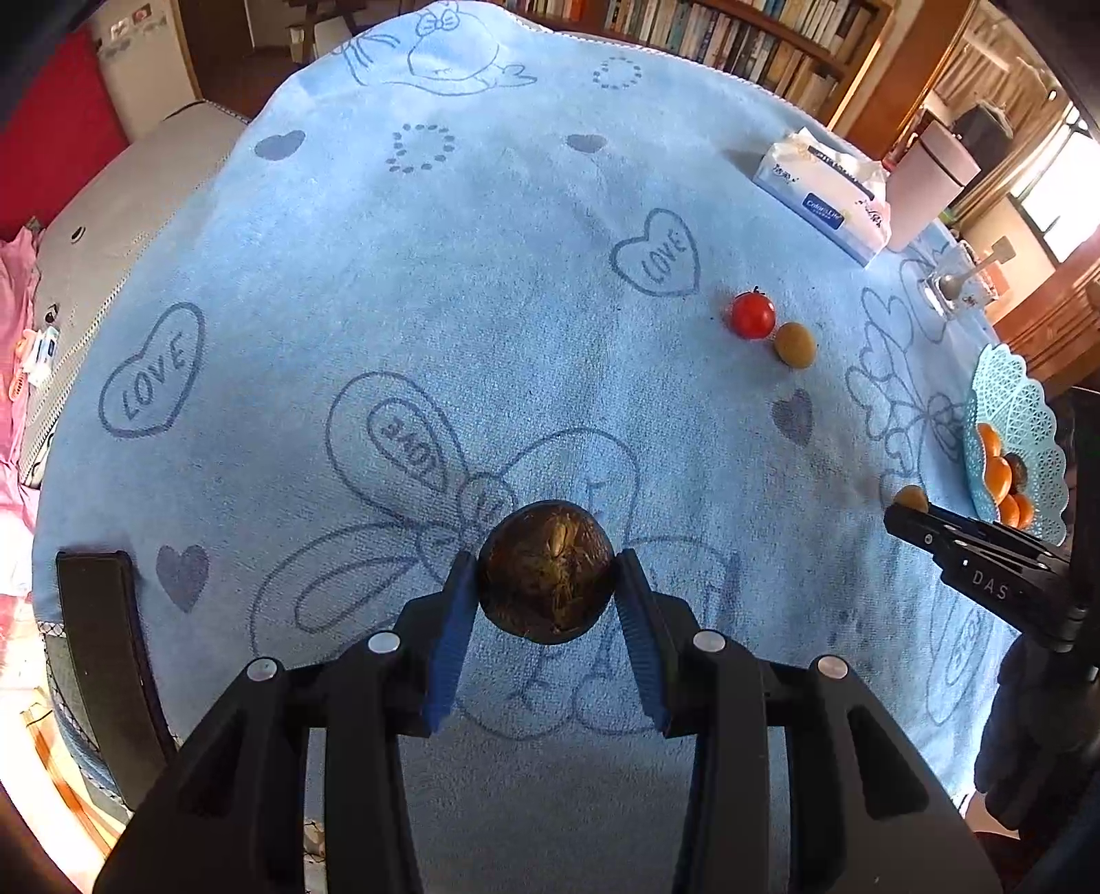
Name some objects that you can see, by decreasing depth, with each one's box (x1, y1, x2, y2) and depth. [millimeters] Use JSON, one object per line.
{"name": "tissue pack", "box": [754, 129, 890, 267], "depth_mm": 230}
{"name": "red cherry tomato", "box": [728, 288, 776, 340], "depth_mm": 207}

